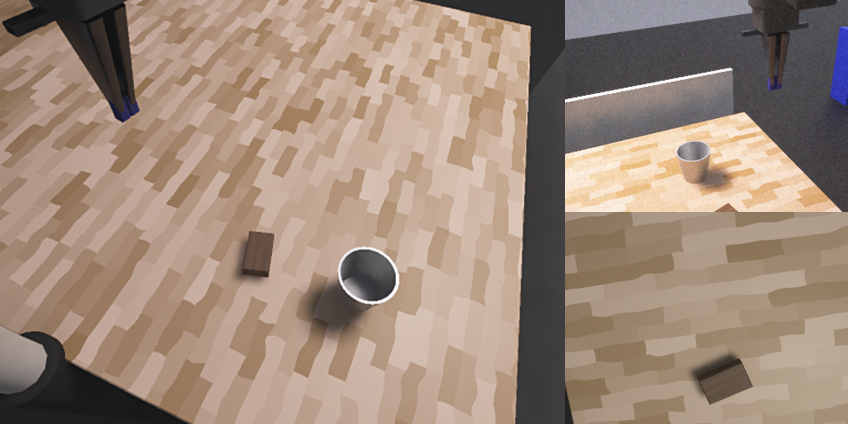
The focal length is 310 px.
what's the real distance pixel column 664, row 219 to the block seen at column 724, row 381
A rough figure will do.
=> 24 cm
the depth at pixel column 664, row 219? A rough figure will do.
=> 43 cm
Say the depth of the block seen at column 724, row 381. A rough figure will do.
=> 45 cm
